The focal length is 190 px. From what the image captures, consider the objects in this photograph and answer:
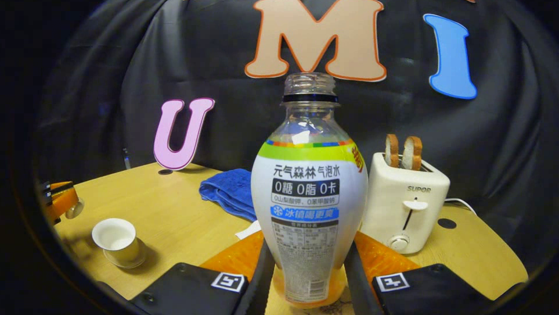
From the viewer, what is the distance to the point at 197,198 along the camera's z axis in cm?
47.8

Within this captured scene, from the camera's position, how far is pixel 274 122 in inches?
21.56

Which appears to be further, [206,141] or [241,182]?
[206,141]

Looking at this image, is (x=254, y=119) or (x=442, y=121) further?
(x=254, y=119)

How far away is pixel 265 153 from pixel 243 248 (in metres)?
0.07

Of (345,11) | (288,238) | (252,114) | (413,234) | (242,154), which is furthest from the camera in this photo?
(242,154)

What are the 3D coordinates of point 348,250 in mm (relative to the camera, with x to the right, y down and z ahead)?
(39, 64, 94)

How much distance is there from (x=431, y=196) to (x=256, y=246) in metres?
0.26

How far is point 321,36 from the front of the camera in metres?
0.39

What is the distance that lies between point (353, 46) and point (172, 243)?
0.65 metres

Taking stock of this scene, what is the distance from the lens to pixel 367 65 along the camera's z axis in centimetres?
38.3

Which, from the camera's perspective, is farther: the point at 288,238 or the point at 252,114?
the point at 252,114

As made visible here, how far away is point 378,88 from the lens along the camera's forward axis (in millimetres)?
400

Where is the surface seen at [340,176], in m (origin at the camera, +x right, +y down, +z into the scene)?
(0.025, 0.009, 0.073)

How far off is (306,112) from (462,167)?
57.5 centimetres

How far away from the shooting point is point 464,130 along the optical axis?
0.32 m

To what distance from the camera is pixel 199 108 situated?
64.4cm

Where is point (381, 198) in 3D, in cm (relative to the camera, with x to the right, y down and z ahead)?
(15.7, 7.6, 25.7)

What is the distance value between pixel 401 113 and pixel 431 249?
1.270ft

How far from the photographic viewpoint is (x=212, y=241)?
0.31 metres

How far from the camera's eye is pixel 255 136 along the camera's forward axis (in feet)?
1.94

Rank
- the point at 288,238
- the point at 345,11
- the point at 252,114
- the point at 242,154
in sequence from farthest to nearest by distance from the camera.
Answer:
the point at 242,154 → the point at 252,114 → the point at 345,11 → the point at 288,238

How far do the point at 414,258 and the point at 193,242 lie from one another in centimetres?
41.4
